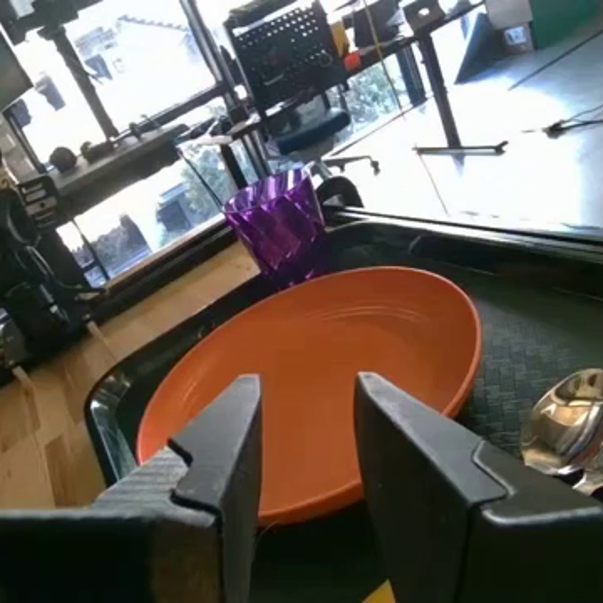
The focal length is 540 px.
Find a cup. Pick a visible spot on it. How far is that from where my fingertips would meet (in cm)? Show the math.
Where the fingertips would meet: at (313, 396), depth ≈ 10.9 cm
Cup: at (272, 211), depth ≈ 49.7 cm
Forward = object depth − fingertip depth = 49.7 − 10.9 = 38.8 cm
Right of the fingertips ≈ 0.0 cm
Down from the fingertips ≈ -10.2 cm
Distance = √(forward² + right² + down²) = √(38.8² + 0.0² + (-10.2)²) = 40.1 cm
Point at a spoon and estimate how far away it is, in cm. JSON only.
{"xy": [570, 426], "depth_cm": 26.4}
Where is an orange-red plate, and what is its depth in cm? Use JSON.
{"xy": [382, 320], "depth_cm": 42.9}
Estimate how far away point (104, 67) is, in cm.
322.5
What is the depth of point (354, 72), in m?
2.499
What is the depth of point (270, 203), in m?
0.497
